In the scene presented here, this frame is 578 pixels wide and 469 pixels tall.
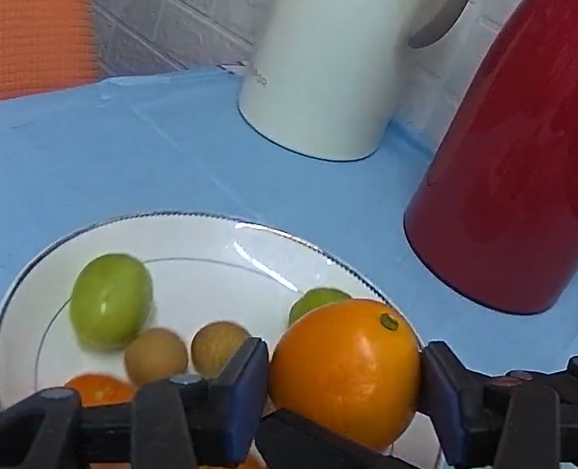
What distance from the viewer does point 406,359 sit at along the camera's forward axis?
5.61 inches

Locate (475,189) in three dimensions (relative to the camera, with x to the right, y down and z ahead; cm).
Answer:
(11.7, -2.8, 35.7)

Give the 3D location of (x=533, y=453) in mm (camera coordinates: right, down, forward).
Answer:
(34, 32, 75)

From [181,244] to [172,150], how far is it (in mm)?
127

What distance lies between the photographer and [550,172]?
0.326 meters

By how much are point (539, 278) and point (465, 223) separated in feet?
0.211

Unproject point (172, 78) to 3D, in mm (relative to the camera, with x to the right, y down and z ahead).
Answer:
(-104, -136, 499)

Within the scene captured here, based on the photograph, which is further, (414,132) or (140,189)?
(414,132)

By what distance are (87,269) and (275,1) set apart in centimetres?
27.6

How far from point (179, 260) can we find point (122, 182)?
0.092m

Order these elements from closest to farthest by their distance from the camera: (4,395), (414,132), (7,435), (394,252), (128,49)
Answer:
(7,435), (4,395), (394,252), (414,132), (128,49)

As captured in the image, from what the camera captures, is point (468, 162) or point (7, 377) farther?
point (468, 162)

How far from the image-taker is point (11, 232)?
0.994 ft

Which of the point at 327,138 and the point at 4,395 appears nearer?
the point at 4,395

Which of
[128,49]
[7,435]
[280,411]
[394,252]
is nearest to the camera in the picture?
[7,435]

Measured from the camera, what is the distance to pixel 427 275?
1.274 feet

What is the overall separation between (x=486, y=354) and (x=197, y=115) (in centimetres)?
28.5

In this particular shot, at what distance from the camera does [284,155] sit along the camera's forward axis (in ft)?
1.501

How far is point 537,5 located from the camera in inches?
12.28

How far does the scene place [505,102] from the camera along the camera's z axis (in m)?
0.332

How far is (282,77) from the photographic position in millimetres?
437

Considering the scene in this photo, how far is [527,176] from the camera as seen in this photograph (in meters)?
0.334

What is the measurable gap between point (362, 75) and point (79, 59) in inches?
11.19
